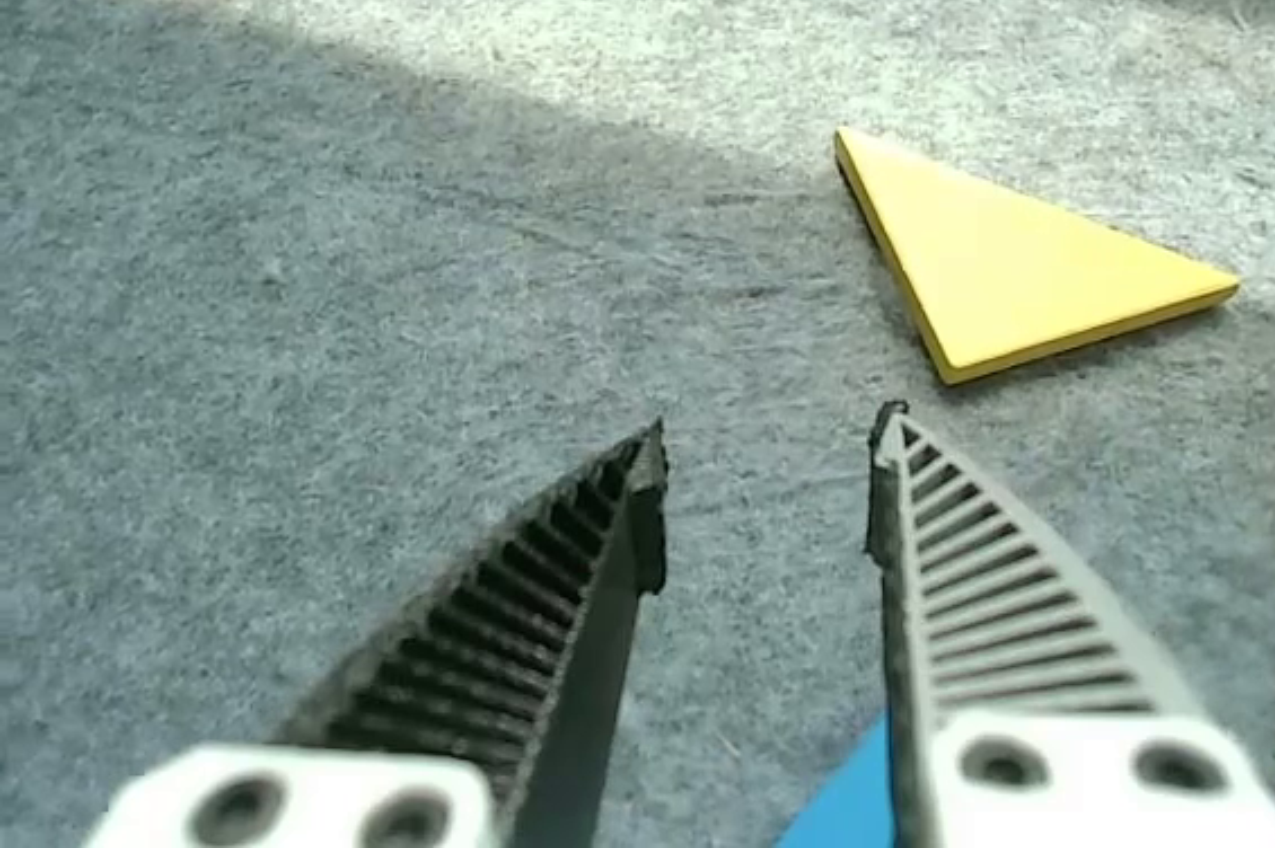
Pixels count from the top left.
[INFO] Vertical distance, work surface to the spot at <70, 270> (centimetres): 0.0
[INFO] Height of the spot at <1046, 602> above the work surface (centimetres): 10.1
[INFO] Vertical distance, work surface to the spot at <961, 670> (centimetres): 10.6
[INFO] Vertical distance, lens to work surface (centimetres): 19.7
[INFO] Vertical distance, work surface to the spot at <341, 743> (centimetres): 11.4
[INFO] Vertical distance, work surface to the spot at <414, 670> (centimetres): 10.8
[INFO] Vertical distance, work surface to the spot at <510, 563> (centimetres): 9.5
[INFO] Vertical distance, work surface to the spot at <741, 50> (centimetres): 0.0
